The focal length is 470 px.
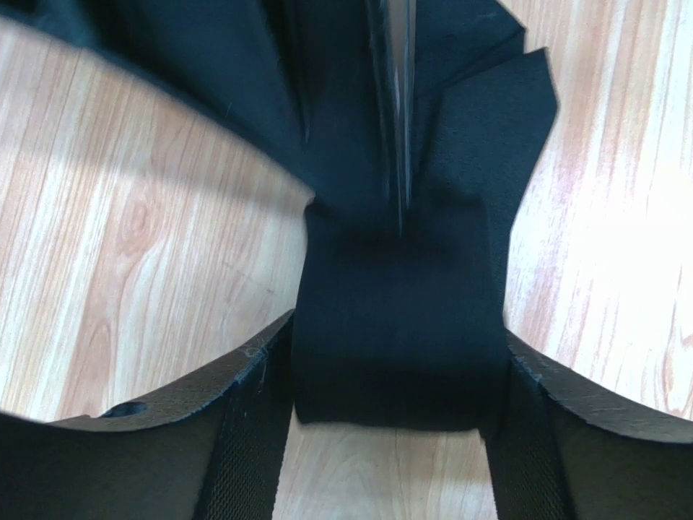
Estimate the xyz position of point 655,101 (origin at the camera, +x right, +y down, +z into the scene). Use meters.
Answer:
(0.104, -0.054, 0.148)

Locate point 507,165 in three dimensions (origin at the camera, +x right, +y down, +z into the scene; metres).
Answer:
(0.053, -0.031, 0.150)

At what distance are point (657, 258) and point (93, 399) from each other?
0.635ft

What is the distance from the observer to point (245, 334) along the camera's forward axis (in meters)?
0.16

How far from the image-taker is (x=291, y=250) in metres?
0.16

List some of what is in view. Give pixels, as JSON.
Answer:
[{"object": "black tie", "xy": [393, 270]}]

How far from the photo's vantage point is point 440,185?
14.8 centimetres

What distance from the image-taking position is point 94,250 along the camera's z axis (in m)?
0.17

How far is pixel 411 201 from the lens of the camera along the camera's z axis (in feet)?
0.47

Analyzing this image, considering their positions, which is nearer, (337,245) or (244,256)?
(337,245)

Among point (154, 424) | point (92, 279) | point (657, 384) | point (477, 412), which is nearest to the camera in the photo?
point (154, 424)

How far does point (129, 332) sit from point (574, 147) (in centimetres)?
16.1

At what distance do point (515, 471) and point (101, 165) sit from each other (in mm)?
159

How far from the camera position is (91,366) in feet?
0.54

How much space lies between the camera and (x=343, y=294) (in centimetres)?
12.6

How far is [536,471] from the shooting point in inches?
3.30

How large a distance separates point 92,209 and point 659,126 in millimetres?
193

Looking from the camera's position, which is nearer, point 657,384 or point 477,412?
point 477,412
